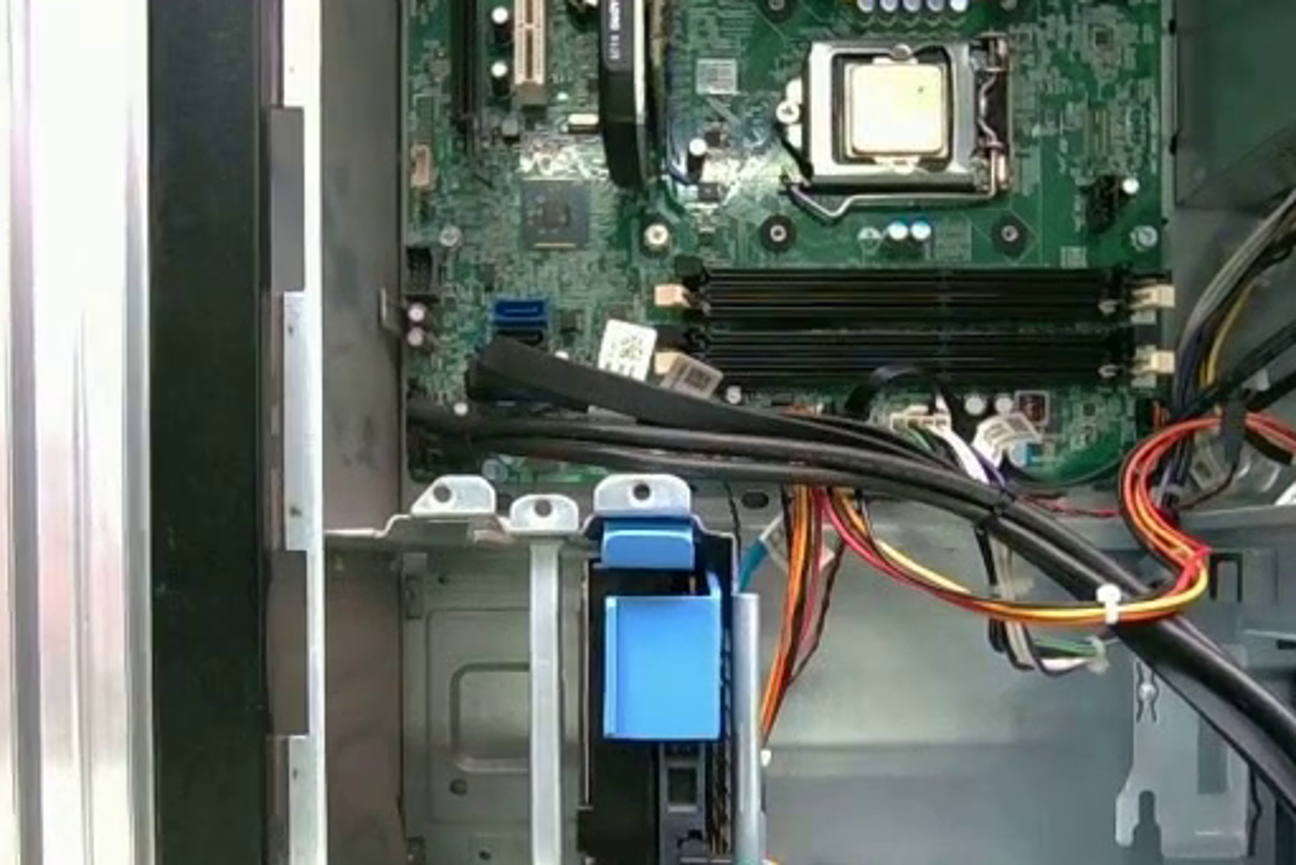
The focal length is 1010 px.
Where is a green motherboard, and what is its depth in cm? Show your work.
Pixel: (516, 209)
Edges: (407, 182), (1162, 182)
Size in the image = 1162 - 407 = 755 px
Real size ~ 24.5 cm
Distance = focal length * real size / size in the image = 1010 * 24.5 / 755 = 32.8 cm
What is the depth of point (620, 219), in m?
0.32
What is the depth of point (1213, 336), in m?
0.31
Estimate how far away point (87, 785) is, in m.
0.34
